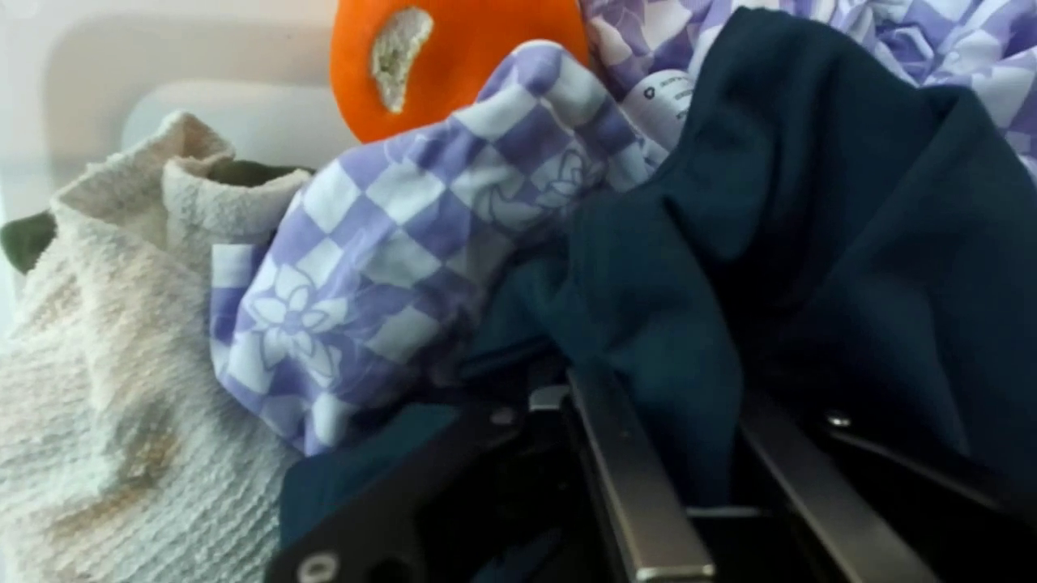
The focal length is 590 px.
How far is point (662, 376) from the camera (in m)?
0.113
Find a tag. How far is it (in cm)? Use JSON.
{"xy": [657, 102], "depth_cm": 17.9}
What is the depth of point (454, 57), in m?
0.160
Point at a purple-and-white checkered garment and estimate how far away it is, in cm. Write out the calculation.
Pixel: (343, 308)
Endpoints: (222, 384), (610, 98)
Size in pixels = sqrt((610 - 222)^2 + (384 - 98)^2) = 482 px
Real size ≈ 13.1 cm
Depth = focal length * real size / size in pixels = 590 * 13.1 / 482 = 16.0 cm
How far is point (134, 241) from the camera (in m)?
0.162
